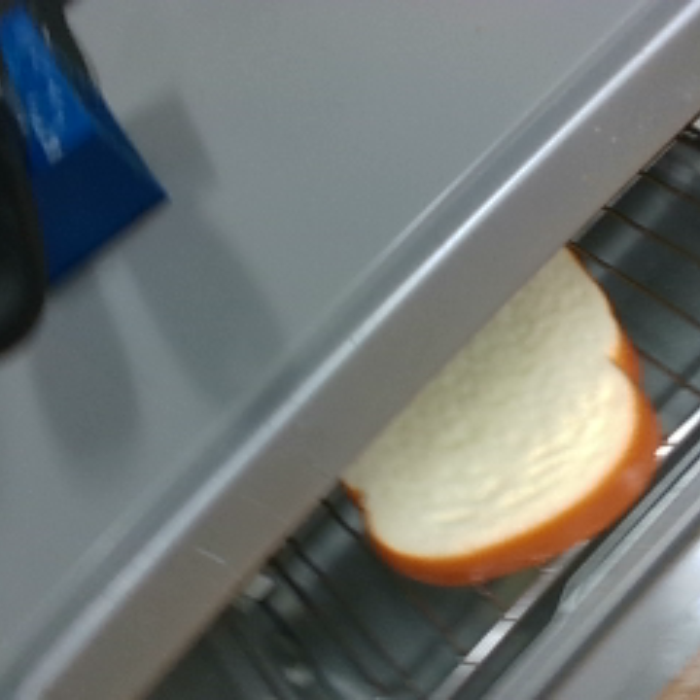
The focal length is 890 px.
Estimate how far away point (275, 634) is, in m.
0.35
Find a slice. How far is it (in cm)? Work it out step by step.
Location: (520, 450)
Opposite edges: (402, 570), (629, 343)
Span in the image = √((629 − 402)² + (570 − 343)²) = 321 px
Physical span ≈ 9.7 cm
Depth = focal length × physical span / span in the image = 890 × 9.7 / 321 = 26.9 cm
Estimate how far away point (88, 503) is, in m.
0.21
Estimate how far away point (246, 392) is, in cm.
20.1
